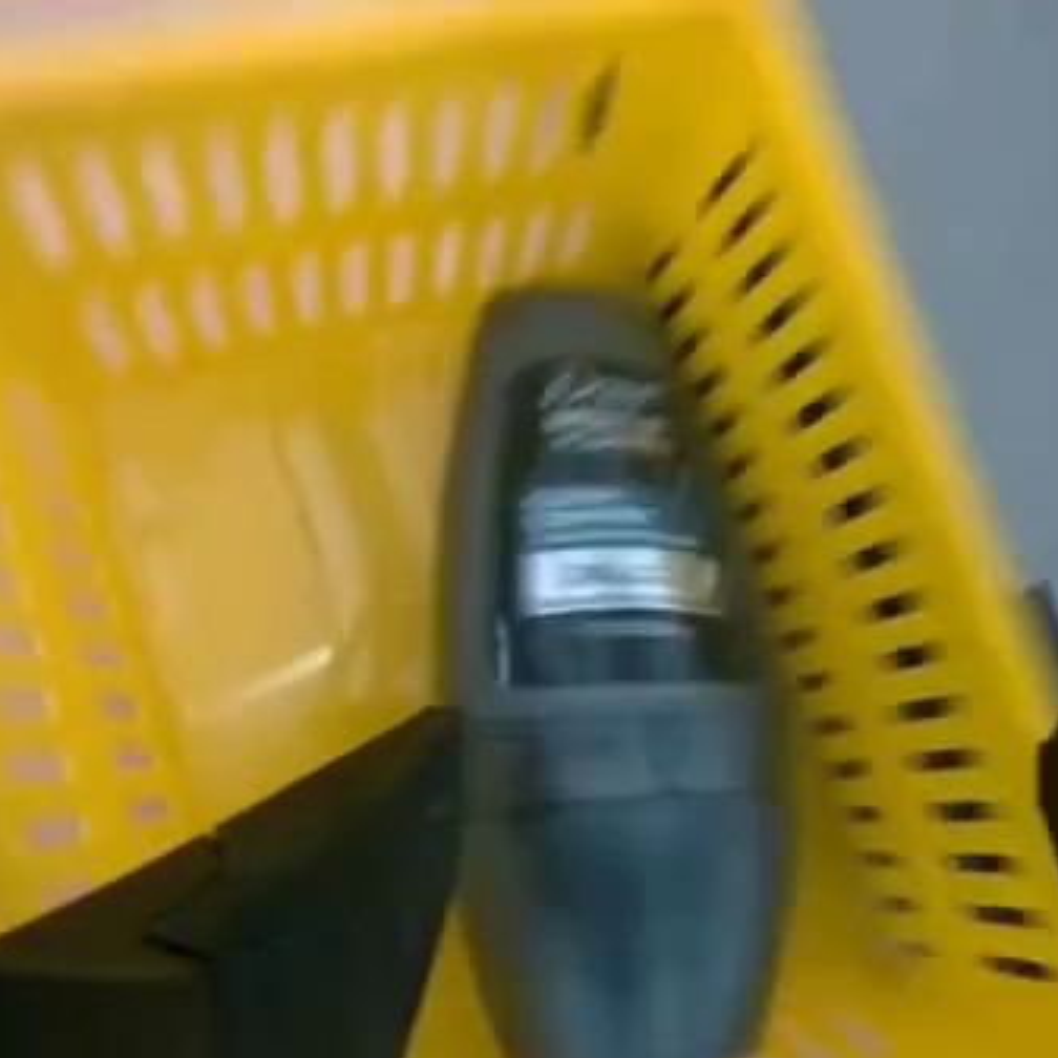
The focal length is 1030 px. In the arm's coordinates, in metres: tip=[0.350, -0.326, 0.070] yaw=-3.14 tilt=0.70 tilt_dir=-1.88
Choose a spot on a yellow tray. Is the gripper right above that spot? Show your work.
Yellow tray: at (14, 442)
Spot straight below the gripper: (719, 759)
Error right in the image ~ -0.082 m
Error up in the image ~ 0.035 m
Image right, in the arm's axes = (cos(yaw), sin(yaw)) = (cos(-3.14), sin(-3.14)) = (-1.000, -0.002)
Image up, in the arm's axes = (-sin(yaw), cos(yaw)) = (0.002, -1.000)
Move = error right * image right + error up * image up = -0.082 * (-1.000, -0.002) + 0.035 * (0.002, -1.000) = (0.082, -0.035) m
New position = tip + move = (0.350, -0.326) + (0.082, -0.035) = (0.432, -0.361) m
Distance to move = sqrt(0.082**2 + (-0.035)**2) = 0.089 m
Lined up (within 0.02 m)? 0.089 >= 0.02, so no
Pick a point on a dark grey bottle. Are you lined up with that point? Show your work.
Dark grey bottle: at (596, 631)
Spot straight below the gripper: (719, 759)
Error right in the image ~ -0.014 m
Error up in the image ~ 0.014 m
Image right, in the arm's axes = (cos(yaw), sin(yaw)) = (cos(-3.14), sin(-3.14)) = (-1.000, -0.002)
Image up, in the arm's axes = (-sin(yaw), cos(yaw)) = (0.002, -1.000)
Move = error right * image right + error up * image up = -0.014 * (-1.000, -0.002) + 0.014 * (0.002, -1.000) = (0.014, -0.014) m
New position = tip + move = (0.350, -0.326) + (0.014, -0.014) = (0.364, -0.340) m
Distance to move = sqrt(0.014**2 + (-0.014)**2) = 0.01980 m
Lined up (within 0.02 m)? 0.01980 < 0.02, so yes
